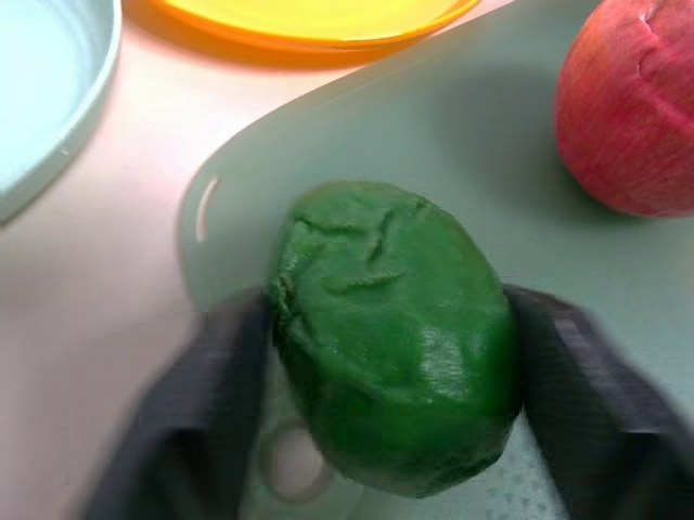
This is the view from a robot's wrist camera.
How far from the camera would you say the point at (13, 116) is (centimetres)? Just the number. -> 14.2
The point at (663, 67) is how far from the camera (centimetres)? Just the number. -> 10.7
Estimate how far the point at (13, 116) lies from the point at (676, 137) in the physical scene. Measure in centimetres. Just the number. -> 20.3
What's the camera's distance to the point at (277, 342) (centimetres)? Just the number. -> 8.9
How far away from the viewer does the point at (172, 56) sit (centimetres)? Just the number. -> 16.8
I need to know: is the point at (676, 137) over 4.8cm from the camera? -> yes
